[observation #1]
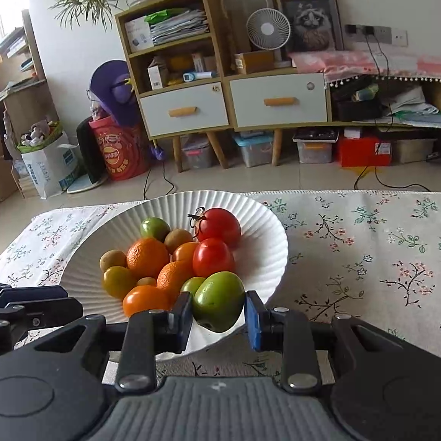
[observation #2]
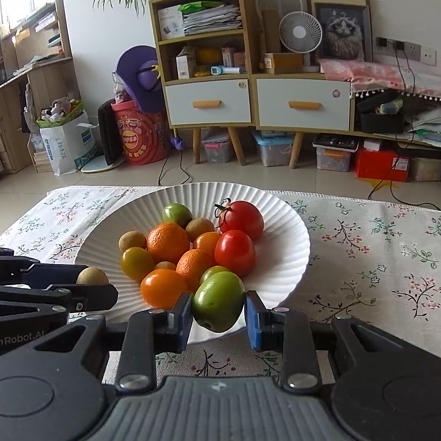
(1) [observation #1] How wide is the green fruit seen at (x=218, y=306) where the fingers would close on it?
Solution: About 0.023 m.
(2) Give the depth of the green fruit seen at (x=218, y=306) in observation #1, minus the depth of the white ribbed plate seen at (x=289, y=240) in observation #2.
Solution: -0.110 m.
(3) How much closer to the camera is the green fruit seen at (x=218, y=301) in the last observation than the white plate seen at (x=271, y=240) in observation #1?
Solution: 0.106 m.
